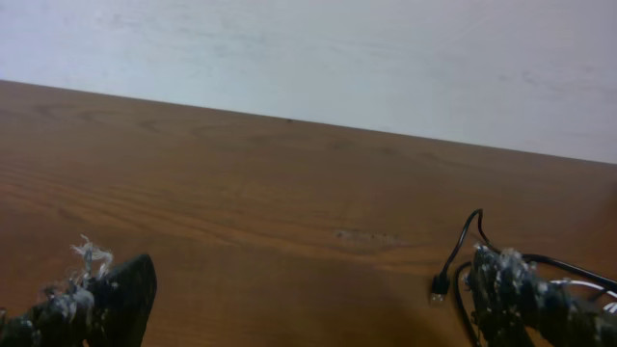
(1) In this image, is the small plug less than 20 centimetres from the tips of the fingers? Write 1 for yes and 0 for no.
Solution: 0
